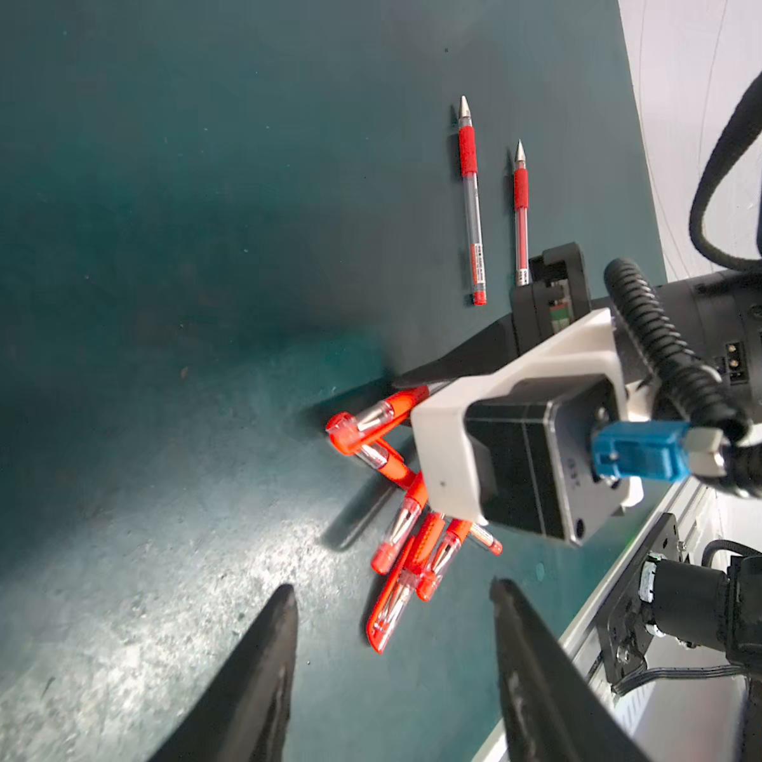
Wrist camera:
how far do my fingers have to go to hit the pen seen at (467,120), each way
[inches] Answer: Expressed in the hand's own frame, the displacement to the pen seen at (467,120) is 1.9 inches to the right, 3.8 inches up and 10.6 inches forward.
